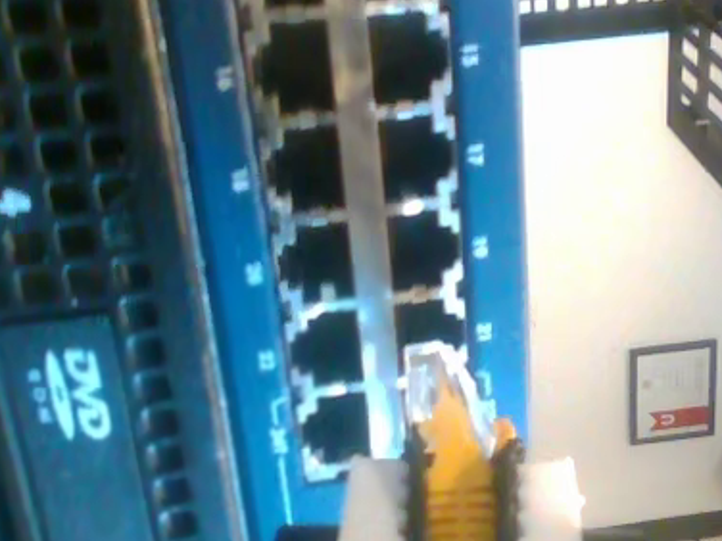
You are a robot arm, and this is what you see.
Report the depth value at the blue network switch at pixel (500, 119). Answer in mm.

156mm

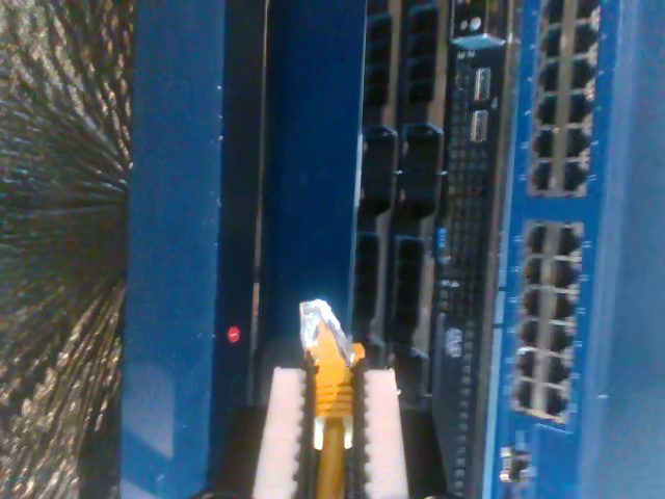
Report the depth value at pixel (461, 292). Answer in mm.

300mm

